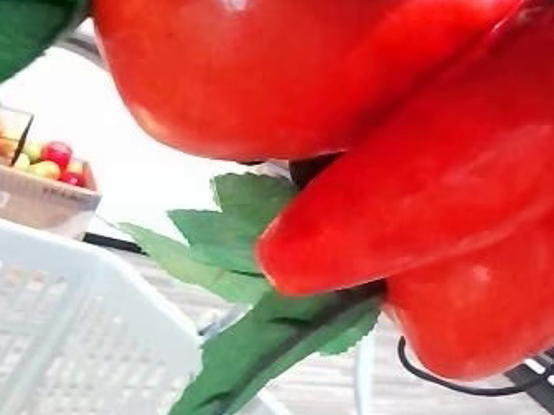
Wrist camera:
What is the distance between the surface at 165,58 and the surface at 312,261, measured point to point? I need it in cm. A rough figure will do. Return JSON.
Answer: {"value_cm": 4}
Estimate the camera's range to the surface at 411,282. I need it in cm. A rough figure will do. Return JSON.
Answer: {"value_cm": 10}
How far from the camera would you say the surface at 201,275 is? I need it in cm. A rough figure will do. Return JSON.
Answer: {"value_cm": 14}
Taking depth into account, what's the distance between the surface at 150,76 and the surface at 201,275? I need it in cm. A rough figure will do. Return JSON.
Answer: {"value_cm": 7}
Tell me how far into the scene the surface at 322,2 sits, measured from the camera. I need it in cm. A rough figure will do. Return JSON.
Answer: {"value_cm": 7}
Give the depth of the surface at 150,76 relative to the camera. I need it in cm. A rough figure will do. Return JSON.
Answer: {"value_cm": 8}
Give me the depth of the surface at 312,261. I need it in cm. A rough figure will do. Return JSON.
Answer: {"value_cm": 9}
